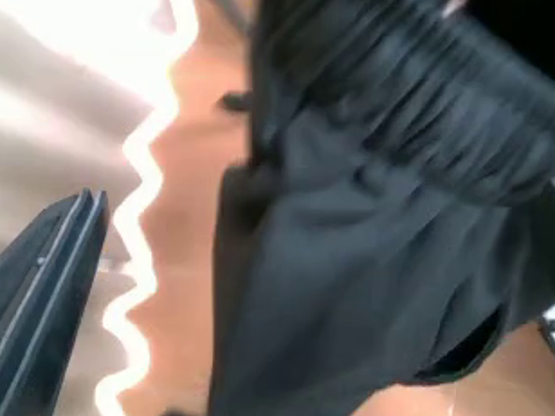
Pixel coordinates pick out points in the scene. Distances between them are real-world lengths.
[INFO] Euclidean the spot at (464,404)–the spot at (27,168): 934 mm.
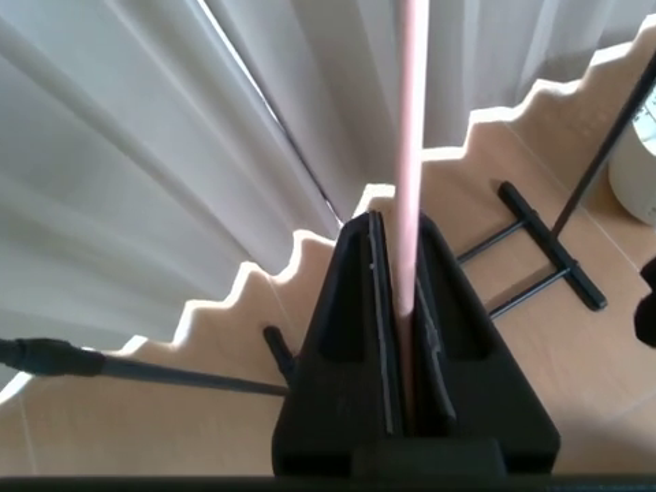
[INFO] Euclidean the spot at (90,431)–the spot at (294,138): 1020 mm.
